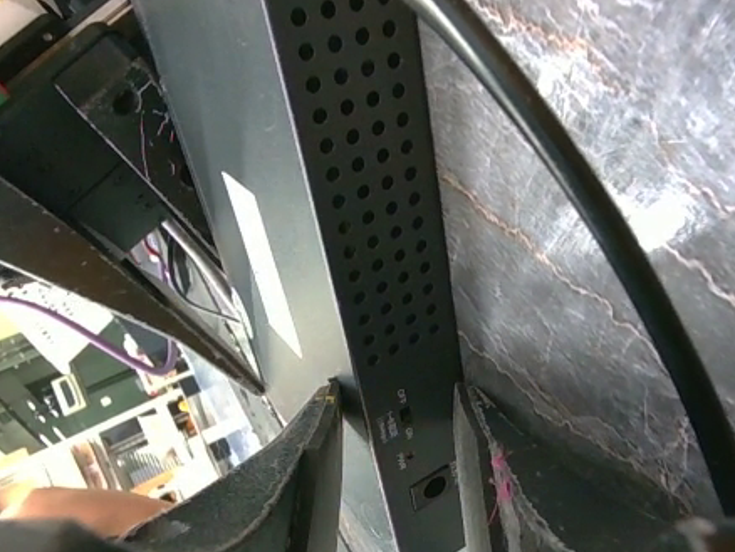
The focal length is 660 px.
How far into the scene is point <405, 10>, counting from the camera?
~107 mm.
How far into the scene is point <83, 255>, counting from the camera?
~203 mm.
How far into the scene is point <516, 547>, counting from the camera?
~79 mm.
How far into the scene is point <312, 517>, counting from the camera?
~97 mm.
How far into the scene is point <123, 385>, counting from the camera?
~3243 mm.
